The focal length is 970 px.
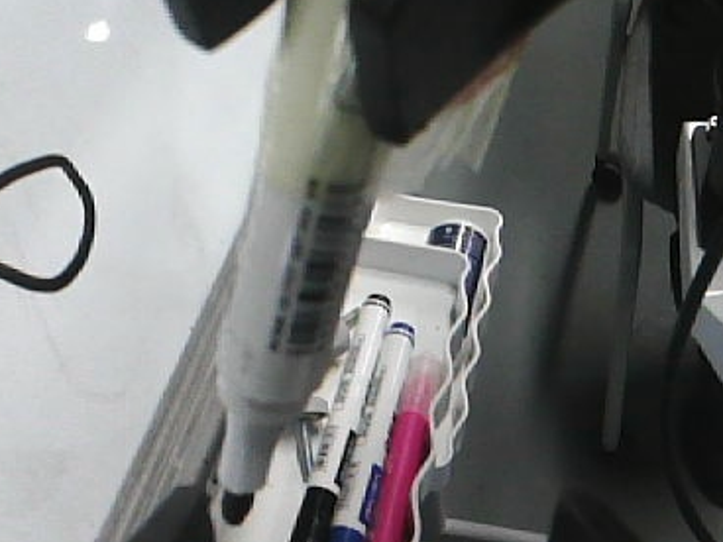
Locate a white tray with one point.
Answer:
(441, 222)

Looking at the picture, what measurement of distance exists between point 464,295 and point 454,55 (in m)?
0.385

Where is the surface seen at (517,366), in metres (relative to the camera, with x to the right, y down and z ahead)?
(0.211, 0.129, 1.301)

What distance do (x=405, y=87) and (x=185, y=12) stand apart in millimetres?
27

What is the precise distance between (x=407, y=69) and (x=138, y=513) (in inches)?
7.04

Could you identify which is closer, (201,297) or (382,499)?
(201,297)

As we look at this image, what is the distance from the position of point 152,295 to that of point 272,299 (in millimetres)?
163

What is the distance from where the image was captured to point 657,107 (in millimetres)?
960

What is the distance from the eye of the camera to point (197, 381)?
0.270 meters

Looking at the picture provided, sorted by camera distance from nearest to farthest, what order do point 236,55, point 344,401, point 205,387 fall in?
point 205,387, point 236,55, point 344,401

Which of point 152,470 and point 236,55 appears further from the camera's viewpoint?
point 236,55

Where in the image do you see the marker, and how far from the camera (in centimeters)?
[289, 242], 11.3 centimeters

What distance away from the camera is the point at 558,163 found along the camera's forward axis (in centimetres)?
155.4

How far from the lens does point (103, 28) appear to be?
29.5cm

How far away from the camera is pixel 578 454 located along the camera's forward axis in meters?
1.206

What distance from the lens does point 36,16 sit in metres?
0.280

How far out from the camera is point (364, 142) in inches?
4.22

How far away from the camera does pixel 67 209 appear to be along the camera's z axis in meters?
0.265

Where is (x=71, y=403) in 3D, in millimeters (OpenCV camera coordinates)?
(-73, 33, 245)
